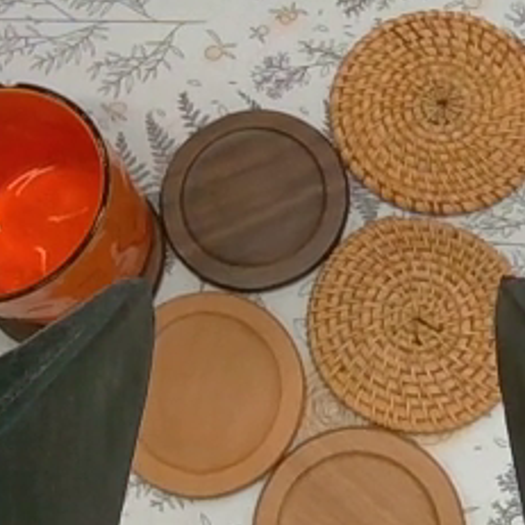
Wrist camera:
Would the orange cup be right of centre in a horizontally flipped copy of this image?
yes
Swinging the camera to the left, is the orange cup lost from view later or earlier than the middle of the current shot?
later
